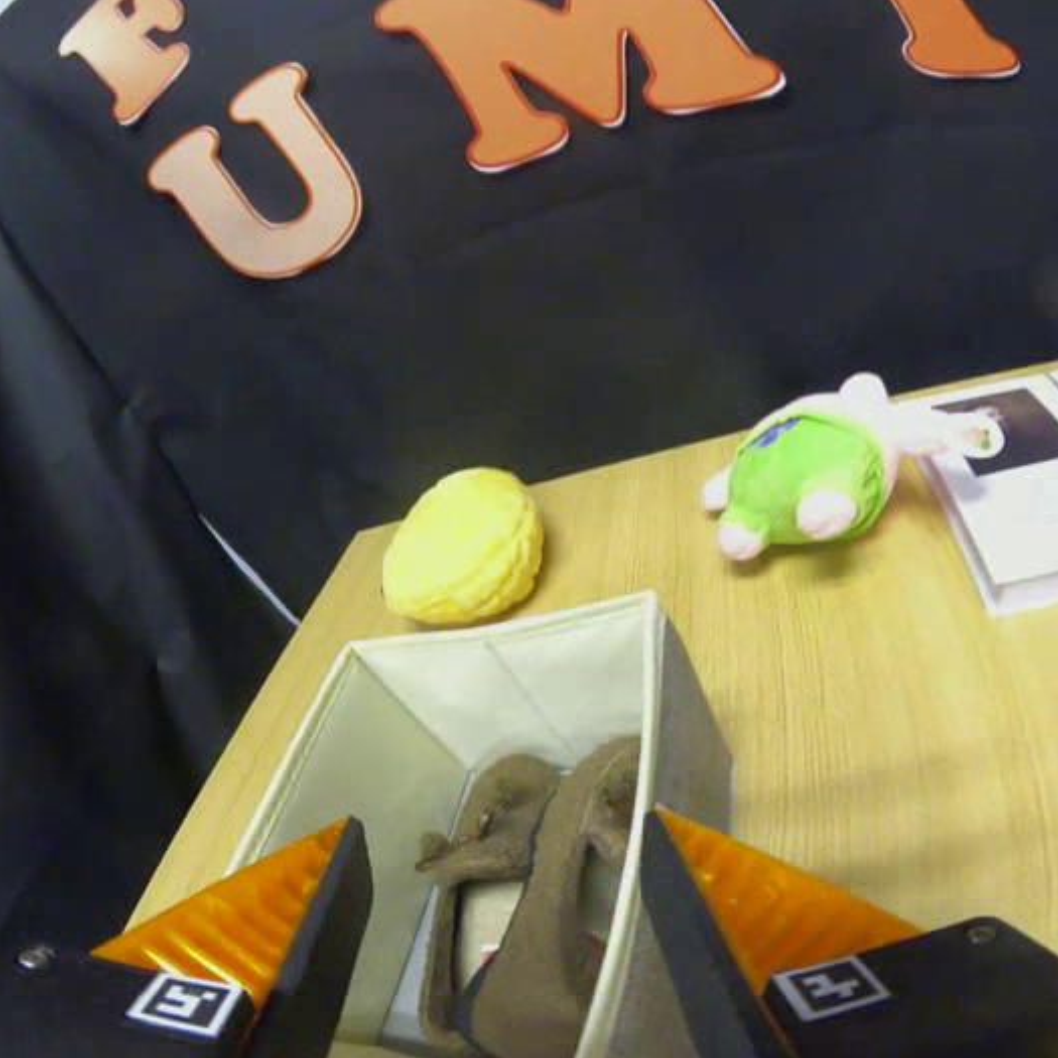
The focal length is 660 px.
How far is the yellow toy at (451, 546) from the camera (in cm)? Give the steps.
Actual size ≈ 14.7 cm
Edge pixels: (389, 546), (543, 546)
Size in pixels = 543 - 389 = 154 px
Distance from the camera = focal length × actual size / size in pixels = 660 × 14.7 / 154 = 63.0 cm
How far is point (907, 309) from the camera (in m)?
0.586
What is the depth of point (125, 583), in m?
0.889
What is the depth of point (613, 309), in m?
0.702
